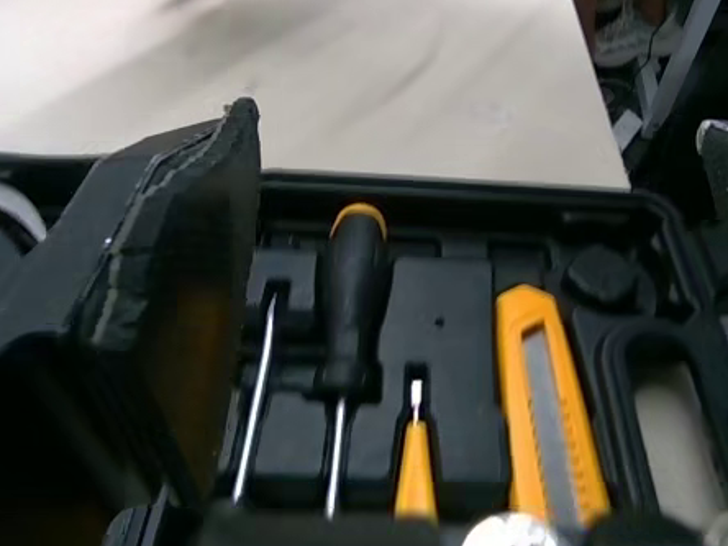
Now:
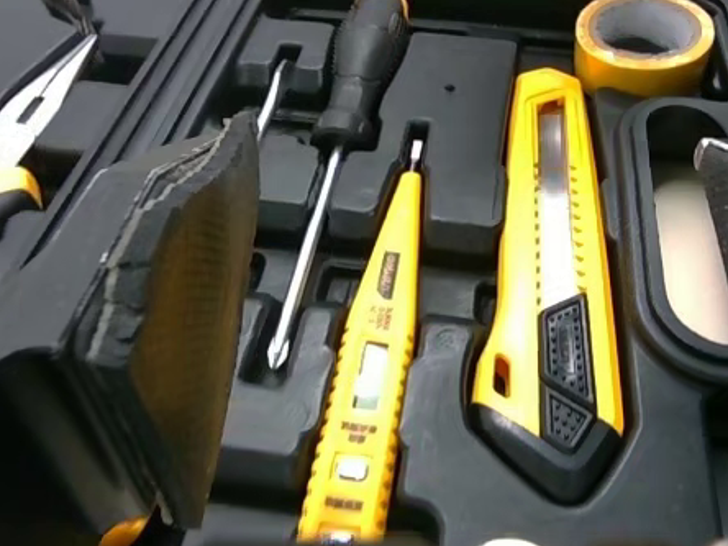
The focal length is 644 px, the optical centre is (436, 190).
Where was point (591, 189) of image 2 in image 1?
[583, 426]
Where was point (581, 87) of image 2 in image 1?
[556, 306]
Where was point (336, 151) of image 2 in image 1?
[341, 404]
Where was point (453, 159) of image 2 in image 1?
[454, 405]
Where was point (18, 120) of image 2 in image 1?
hidden
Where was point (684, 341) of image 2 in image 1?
out of view
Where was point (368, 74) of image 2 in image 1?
[360, 313]
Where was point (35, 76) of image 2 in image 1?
hidden
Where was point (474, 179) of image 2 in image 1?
[477, 428]
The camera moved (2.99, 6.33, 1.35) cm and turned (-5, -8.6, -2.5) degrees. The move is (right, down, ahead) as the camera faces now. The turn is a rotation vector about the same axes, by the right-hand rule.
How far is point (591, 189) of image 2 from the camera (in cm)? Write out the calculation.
Same point in image 1: (583, 426)
Lens distortion: small
Corrected for the turn = (583, 426) rotated by (5, 8.6, 2.5) degrees = (674, 381)
Shift in y = 381 - 189 = 192 px
Pixels from centre = 381 - 190 = 191 px
Depth = (focal length * move down - pixels from centre * move ahead) / shift = (644 * 6.33 - 191 * 1.35) / 192 = (4076.52 - 257.85) / 192 = 3818.67 / 192 = 19.9 cm
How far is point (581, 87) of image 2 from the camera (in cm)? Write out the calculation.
Same point in image 1: (556, 306)
Lens distortion: small
Corrected for the turn = (556, 306) rotated by (5, 8.6, 2.5) degrees = (653, 259)
Shift in y = 259 - 87 = 172 px
Pixels from centre = 259 - 190 = 69 px
Depth = (focal length * move down - pixels from centre * move ahead) / shift = (644 * 6.33 - 69 * 1.35) / 172 = (4076.52 - 93.15) / 172 = 3983.37 / 172 = 23.2 cm
